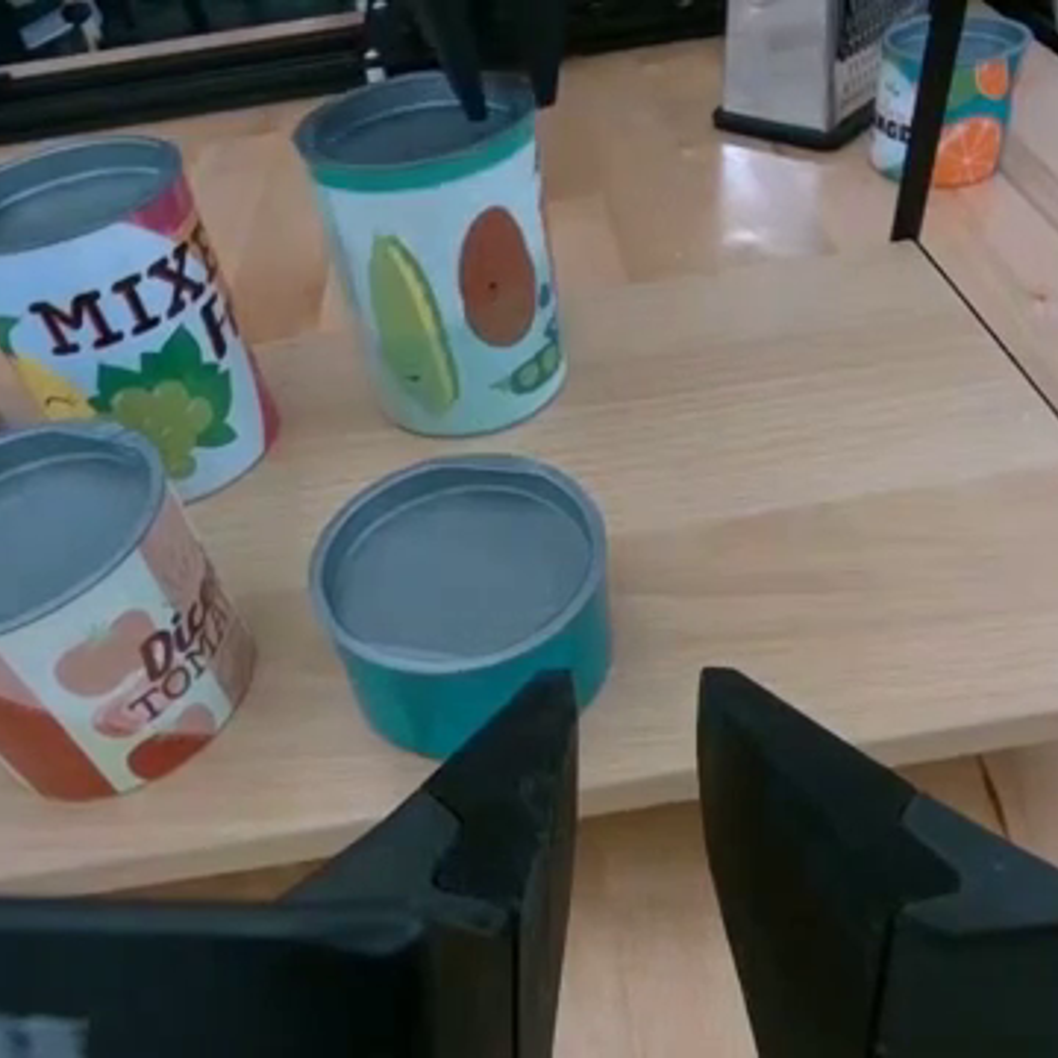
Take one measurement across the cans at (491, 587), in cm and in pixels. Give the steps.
True size ≈ 6.0 cm
Edges: (336, 646), (606, 545)
Apparent size = √((606 - 336)² + (646 - 545)²) = 288 px
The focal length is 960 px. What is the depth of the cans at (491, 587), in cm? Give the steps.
Distance from the camera = focal length · true size / apparent size = 960 · 6.0 / 288 = 20.0 cm
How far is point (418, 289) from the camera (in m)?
0.251
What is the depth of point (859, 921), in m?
0.063
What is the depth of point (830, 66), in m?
0.477
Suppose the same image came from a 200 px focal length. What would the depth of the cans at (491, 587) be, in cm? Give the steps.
Distance from the camera = focal length · true size / apparent size = 200 · 6.0 / 288 = 4.2 cm
